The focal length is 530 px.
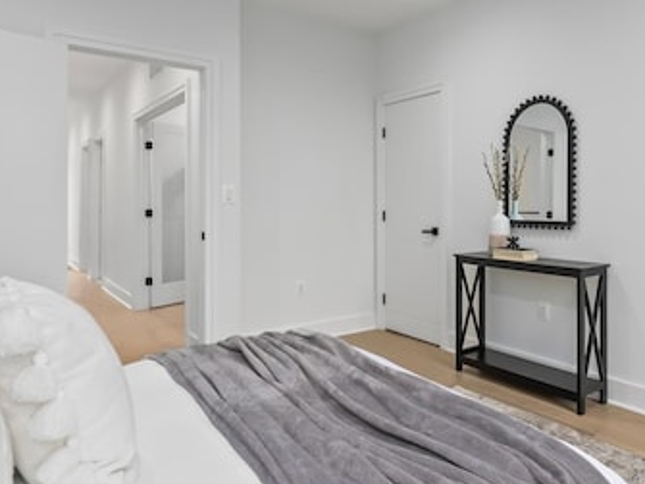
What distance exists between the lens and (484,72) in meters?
3.59

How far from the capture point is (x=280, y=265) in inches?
174

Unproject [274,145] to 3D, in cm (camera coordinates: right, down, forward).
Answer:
(-36, -78, 431)

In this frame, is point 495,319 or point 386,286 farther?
point 386,286

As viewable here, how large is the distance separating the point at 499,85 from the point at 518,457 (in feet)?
9.47

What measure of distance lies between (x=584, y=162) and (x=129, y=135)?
4.91m

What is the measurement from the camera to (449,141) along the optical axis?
3934 millimetres

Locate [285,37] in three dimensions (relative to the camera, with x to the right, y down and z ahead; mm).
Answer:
(-279, -1658, 4243)

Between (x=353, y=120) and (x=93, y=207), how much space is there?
4905mm

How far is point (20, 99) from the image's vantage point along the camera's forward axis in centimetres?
289

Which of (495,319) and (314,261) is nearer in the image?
(495,319)

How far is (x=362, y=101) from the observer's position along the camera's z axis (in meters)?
4.66

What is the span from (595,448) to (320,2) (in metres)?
3.46

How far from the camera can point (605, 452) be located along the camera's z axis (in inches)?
92.6

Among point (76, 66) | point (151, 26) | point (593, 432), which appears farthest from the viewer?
point (76, 66)

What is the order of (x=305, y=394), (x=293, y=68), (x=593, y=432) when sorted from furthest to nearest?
(x=293, y=68) → (x=593, y=432) → (x=305, y=394)

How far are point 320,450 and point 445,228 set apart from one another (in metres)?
2.93

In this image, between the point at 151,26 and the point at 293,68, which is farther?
the point at 293,68

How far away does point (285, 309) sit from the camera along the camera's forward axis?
4.46 metres

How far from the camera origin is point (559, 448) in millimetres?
1227

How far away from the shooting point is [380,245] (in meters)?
4.77

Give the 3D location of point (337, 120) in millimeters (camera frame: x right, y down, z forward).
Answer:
(153, -1062, 4564)

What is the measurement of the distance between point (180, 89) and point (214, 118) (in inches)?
41.6
